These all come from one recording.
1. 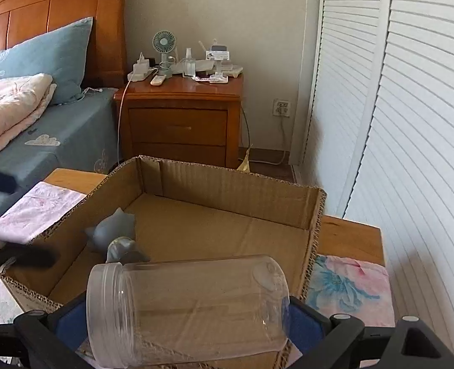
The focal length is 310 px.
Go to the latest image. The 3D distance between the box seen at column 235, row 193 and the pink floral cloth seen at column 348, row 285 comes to 17.8 centimeters.
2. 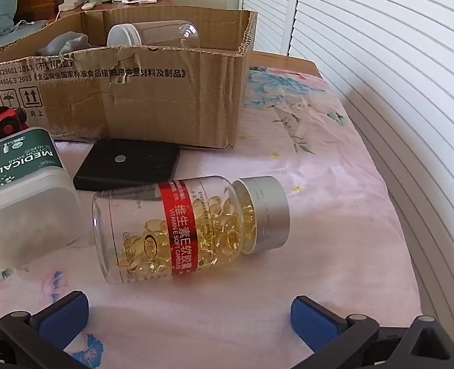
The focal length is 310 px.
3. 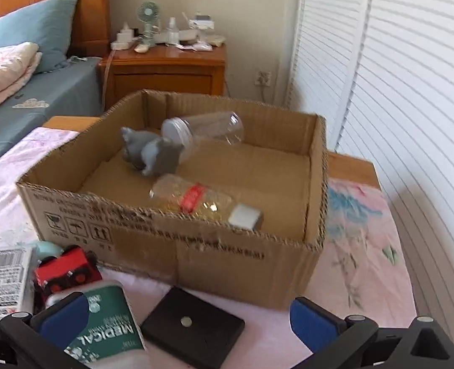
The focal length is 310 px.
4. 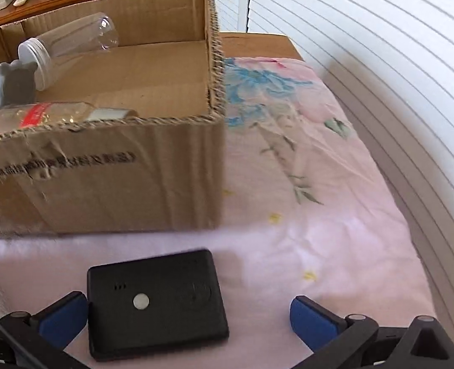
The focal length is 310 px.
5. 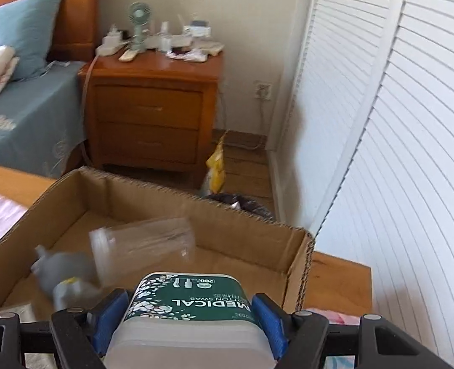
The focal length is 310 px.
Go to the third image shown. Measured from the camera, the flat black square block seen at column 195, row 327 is 21.2 centimeters away.
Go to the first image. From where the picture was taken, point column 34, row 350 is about 5.7 centimeters away.
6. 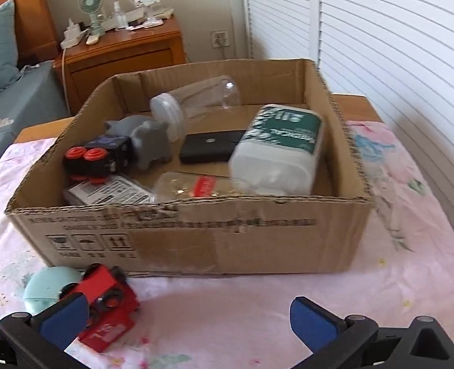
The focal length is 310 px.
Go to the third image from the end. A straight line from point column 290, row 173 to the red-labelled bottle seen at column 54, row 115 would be 14.9 centimeters long.
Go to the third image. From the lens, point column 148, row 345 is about 20.3 centimeters away.
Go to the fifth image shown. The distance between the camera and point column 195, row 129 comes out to 108.9 centimeters.
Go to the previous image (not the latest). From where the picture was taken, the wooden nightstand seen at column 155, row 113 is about 104.8 centimeters away.
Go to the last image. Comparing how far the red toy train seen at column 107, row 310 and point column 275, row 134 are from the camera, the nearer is the red toy train seen at column 107, row 310.
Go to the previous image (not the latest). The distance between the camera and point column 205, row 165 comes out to 119.1 centimeters.
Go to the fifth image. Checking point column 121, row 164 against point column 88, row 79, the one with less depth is point column 88, row 79.
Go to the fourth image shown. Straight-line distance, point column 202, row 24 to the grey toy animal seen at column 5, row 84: 20.6 centimeters.
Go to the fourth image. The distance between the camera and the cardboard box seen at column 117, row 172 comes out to 12.8 centimeters.
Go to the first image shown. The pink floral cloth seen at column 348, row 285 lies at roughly 32.3 centimeters from the camera.
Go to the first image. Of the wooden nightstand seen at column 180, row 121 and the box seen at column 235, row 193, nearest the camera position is the box.
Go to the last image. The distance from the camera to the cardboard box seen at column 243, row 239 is 19.0 centimeters.
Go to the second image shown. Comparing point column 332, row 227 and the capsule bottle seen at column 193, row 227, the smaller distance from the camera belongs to the capsule bottle seen at column 193, row 227.
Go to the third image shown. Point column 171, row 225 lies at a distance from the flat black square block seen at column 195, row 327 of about 7.9 centimeters.
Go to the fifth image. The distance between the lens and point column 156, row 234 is 26.5 centimeters.
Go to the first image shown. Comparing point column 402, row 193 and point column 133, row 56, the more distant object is point column 133, row 56.
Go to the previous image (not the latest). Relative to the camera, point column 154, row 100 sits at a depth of 101.2 centimeters.
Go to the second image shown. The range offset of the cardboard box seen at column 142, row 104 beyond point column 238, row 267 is 4.8 centimeters.
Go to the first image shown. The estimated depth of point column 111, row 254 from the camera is 27.7 centimeters.
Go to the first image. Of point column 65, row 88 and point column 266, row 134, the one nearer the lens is point column 65, row 88.
